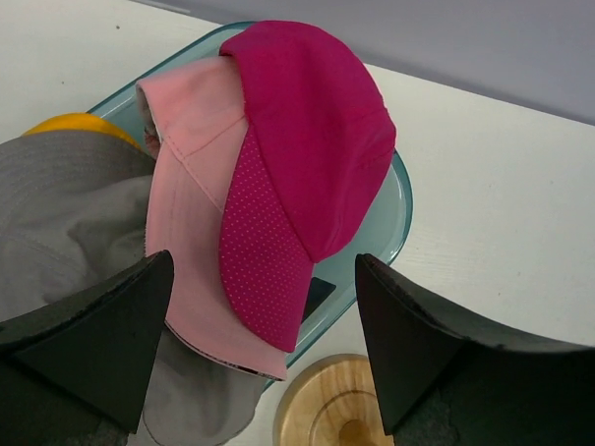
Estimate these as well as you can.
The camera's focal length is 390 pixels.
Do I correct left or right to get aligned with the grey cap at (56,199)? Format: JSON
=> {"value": "left"}
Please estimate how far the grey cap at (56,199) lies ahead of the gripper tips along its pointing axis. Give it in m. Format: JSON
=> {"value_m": 0.057}
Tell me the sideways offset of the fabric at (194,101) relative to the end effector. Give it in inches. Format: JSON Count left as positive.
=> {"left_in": 2.1}
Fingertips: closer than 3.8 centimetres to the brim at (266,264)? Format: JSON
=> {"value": false}
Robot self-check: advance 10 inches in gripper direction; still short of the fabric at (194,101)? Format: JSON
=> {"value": false}
